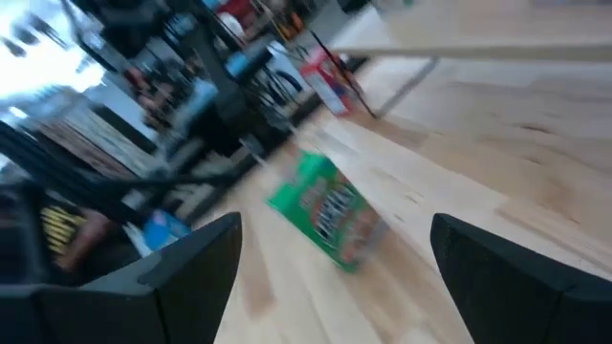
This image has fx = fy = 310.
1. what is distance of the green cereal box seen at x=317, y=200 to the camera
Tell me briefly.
The distance from the camera to the green cereal box seen at x=317, y=200 is 30.7 centimetres.
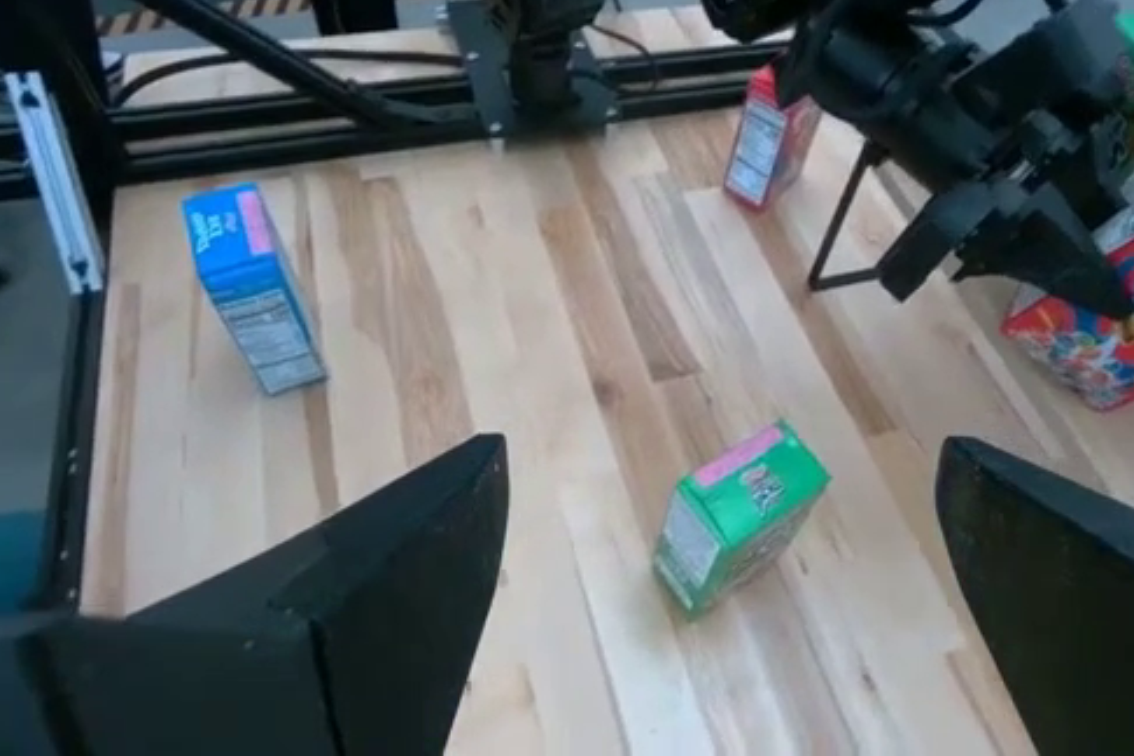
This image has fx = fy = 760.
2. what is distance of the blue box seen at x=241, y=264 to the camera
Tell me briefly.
The distance from the camera to the blue box seen at x=241, y=264 is 42.6 centimetres.
